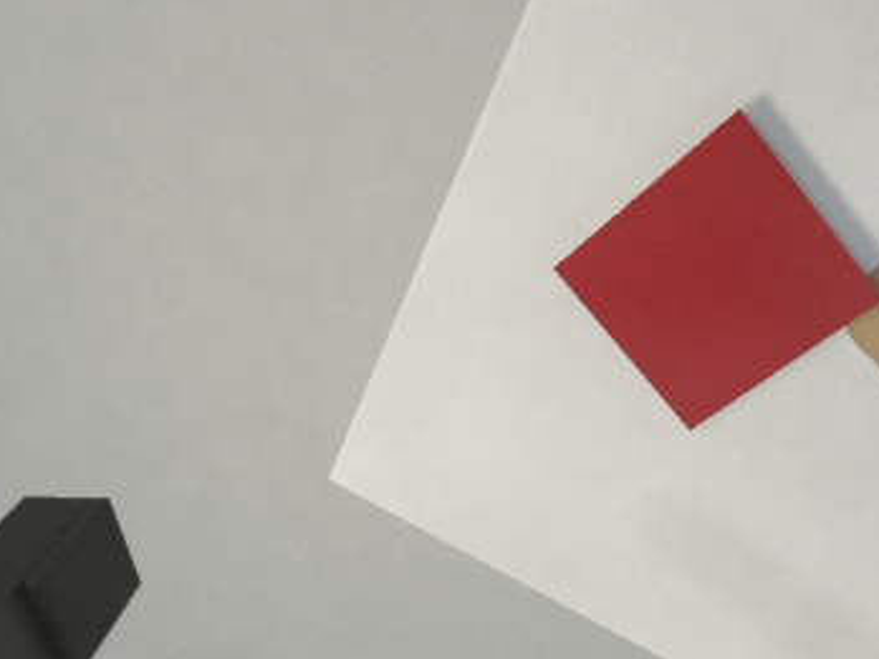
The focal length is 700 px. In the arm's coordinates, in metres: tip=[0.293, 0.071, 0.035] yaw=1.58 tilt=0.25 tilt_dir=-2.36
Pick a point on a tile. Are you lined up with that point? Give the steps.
Tile: at (718, 273)
Spot straight below the gripper: (598, 348)
Offset right in the picture ~ 0.027 m
Offset up in the picture ~ 0.022 m
Picture right, in the arm's axes = (cos(yaw), sin(yaw)) = (cos(1.58), sin(1.58)) = (-0.009, 1.000)
Picture up, in the arm's axes = (-sin(yaw), cos(yaw)) = (-1.000, -0.009)
Move = offset right * picture right + offset up * picture up = 0.027 * (-0.009, 1.000) + 0.022 * (-1.000, -0.009) = (-0.022, 0.027) m
Target = tip + move = (0.293, 0.071) + (-0.022, 0.027) = (0.271, 0.098) m
Length of the move = sqrt((-0.022)**2 + 0.027**2) = 0.035 m
Lined up (within 0.02 m)? 0.035 >= 0.02, so no
